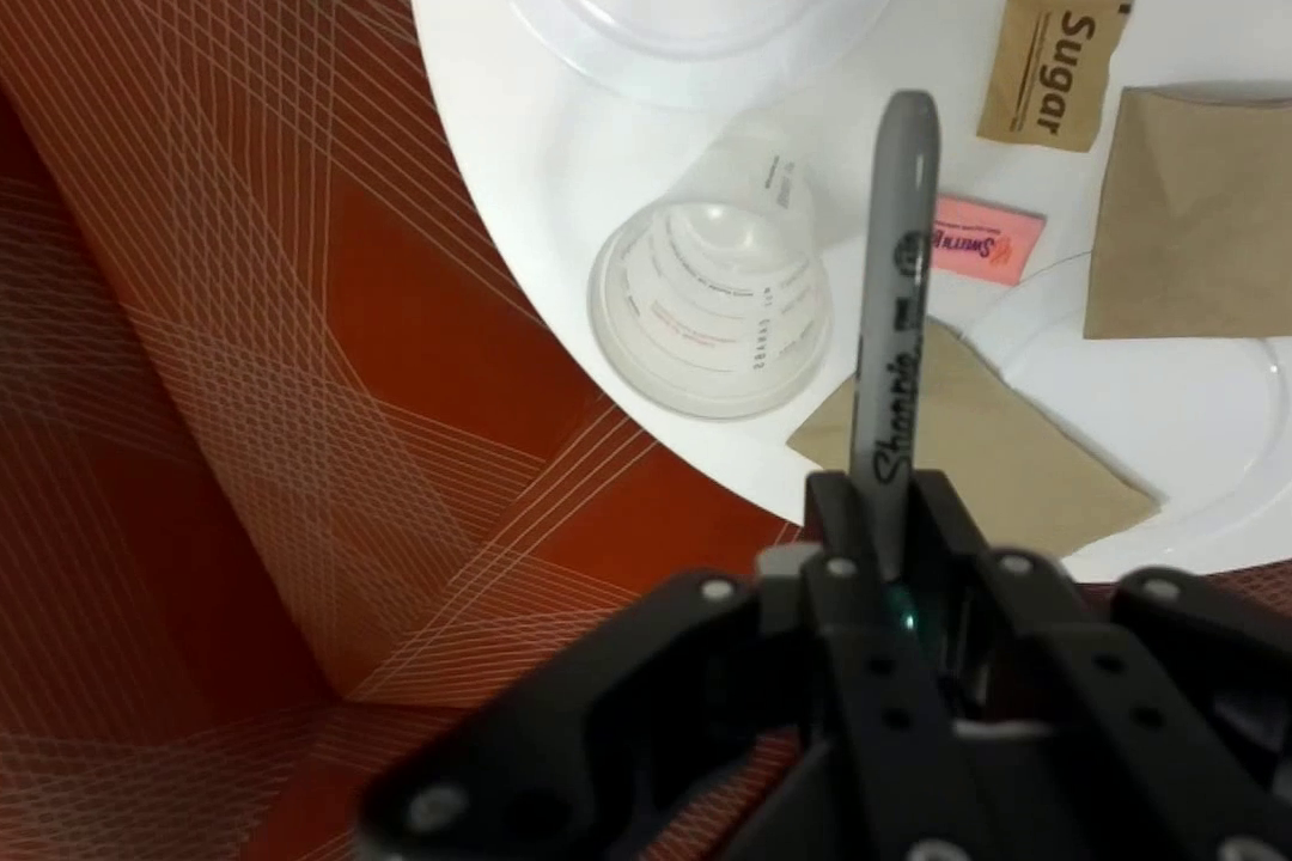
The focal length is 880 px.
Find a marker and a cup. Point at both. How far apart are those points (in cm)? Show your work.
Marker: at (902, 211), depth ≈ 14.5 cm
Cup: at (711, 288), depth ≈ 41.4 cm
Gap in the image plane ≈ 4.6 cm
Depth gap = 41.4 − 14.5 = 26.9 cm
Straight-line distance = √(gap in the image plane² + depth gap²) = √(4.6² + 26.9²) = 27.3 cm
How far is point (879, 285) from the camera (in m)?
0.148
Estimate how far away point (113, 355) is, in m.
0.875
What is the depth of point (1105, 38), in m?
0.348
